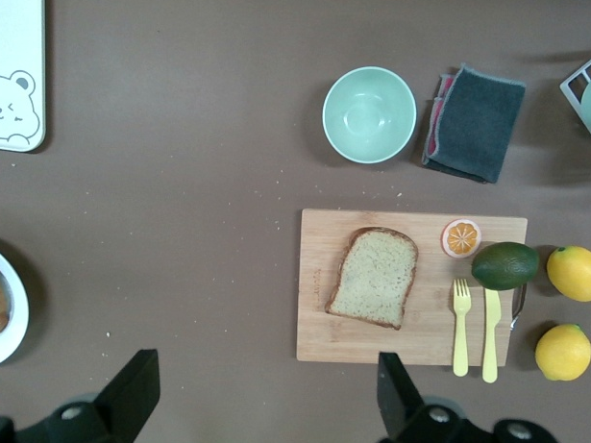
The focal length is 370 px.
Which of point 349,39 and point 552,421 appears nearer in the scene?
point 349,39

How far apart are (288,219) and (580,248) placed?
16.38 inches

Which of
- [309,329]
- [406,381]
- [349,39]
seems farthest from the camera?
[309,329]

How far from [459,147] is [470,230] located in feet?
0.393

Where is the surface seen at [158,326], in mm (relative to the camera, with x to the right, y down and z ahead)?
(-217, 165, 583)

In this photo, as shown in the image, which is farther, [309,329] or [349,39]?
[309,329]

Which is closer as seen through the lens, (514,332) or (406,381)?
(406,381)

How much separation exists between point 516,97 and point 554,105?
0.219 ft

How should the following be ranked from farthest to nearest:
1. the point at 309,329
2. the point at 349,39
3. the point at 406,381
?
the point at 309,329
the point at 349,39
the point at 406,381

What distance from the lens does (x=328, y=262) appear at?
0.550m

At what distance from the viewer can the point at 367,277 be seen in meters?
0.533

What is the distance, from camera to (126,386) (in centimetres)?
12.1

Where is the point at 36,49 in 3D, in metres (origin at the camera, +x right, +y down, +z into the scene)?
(-0.357, -0.237, 0.512)

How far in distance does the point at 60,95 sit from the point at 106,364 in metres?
0.418

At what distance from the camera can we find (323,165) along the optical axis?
0.538 meters

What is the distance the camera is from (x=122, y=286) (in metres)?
0.573

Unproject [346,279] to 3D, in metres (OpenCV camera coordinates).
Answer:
(0.073, 0.083, 0.535)

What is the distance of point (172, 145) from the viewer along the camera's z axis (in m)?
0.536

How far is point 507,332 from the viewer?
1.851ft

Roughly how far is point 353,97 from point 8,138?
0.494 m

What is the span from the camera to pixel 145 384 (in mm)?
136

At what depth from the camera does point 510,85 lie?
501 millimetres

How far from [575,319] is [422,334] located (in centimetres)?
24.2
